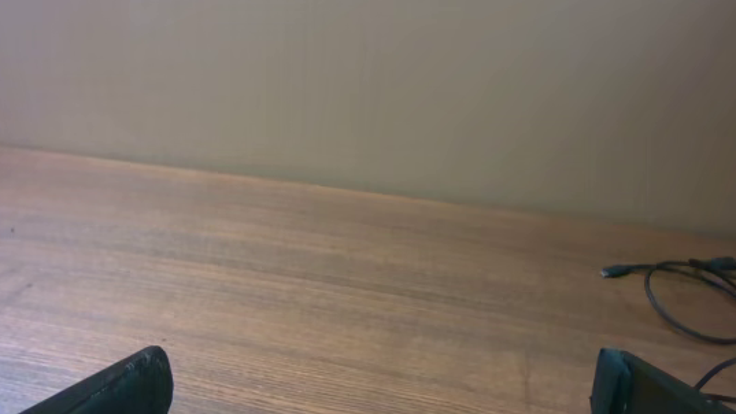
Distance of the surface at (246, 381) from the lens? -> 0.327 metres
Estimate how far the surface at (246, 381) lies from the surface at (66, 309) in the physical scene. -> 0.186 metres
i need the depth for the surface at (66, 309) -> 0.391 metres
Between the surface at (574, 2) and the surface at (712, 352), what's closest to the camera? -> the surface at (712, 352)
Which is the closer of the two, the surface at (161, 262) or the surface at (199, 29)? -> the surface at (161, 262)
Along the viewing direction, how far away is the surface at (13, 218)? -> 0.526 metres
Tell me the distance between the surface at (161, 262) and the surface at (712, 352). -> 0.527 metres
how far is the surface at (199, 29) from the surface at (574, 2) in real life -> 0.489 metres
